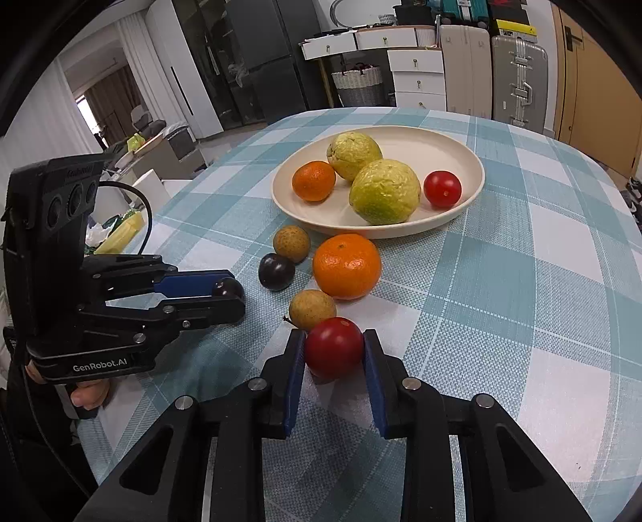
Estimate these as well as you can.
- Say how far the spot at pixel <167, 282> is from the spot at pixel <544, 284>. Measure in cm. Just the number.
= 26.0
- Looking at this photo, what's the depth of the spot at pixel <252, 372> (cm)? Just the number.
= 13.5
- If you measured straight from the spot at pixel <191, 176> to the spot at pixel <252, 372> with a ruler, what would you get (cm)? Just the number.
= 176.5
